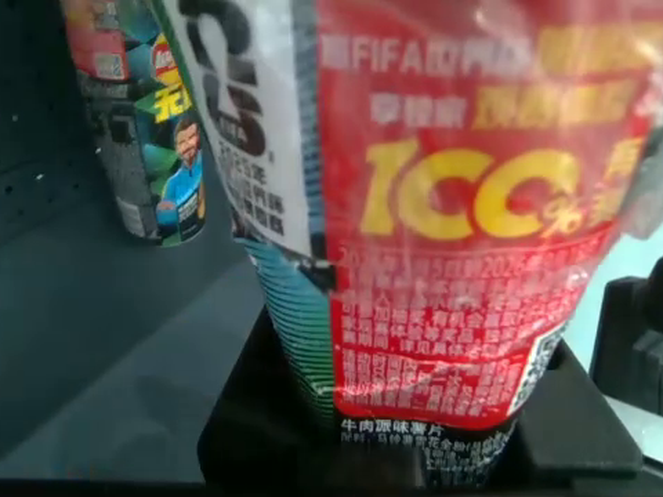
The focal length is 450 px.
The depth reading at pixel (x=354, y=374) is 0.062 m.
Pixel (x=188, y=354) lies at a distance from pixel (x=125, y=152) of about 0.146 m.
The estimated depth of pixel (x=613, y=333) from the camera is 0.505 m.
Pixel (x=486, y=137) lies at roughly 0.041 m from the camera.
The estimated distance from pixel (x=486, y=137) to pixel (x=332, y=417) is 0.047 m.
